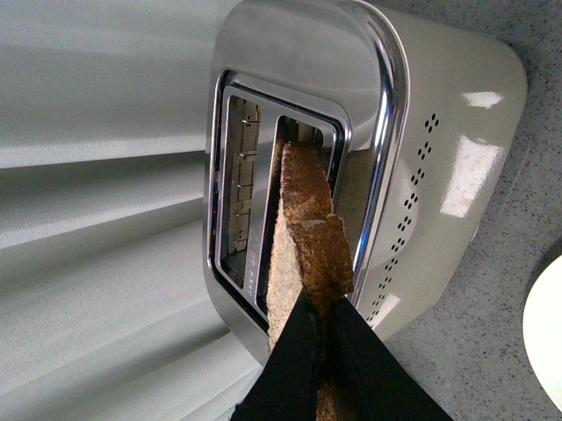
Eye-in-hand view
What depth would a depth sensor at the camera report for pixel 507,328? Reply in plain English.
29.6 cm, roughly.
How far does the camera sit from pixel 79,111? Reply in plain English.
Depth: 27.1 cm.
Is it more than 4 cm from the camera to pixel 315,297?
yes
